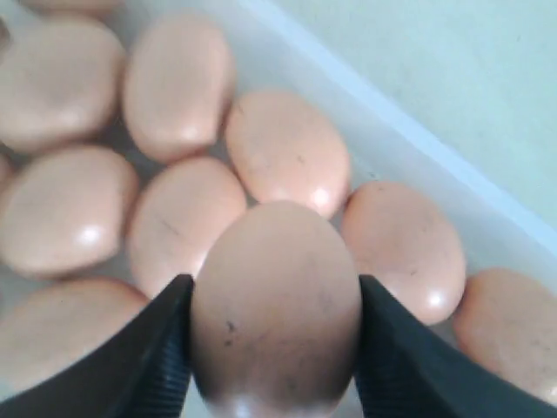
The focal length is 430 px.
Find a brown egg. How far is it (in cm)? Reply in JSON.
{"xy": [277, 300], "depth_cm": 8.8}
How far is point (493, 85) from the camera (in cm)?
20.5
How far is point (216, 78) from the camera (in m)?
0.161
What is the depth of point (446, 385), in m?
0.069
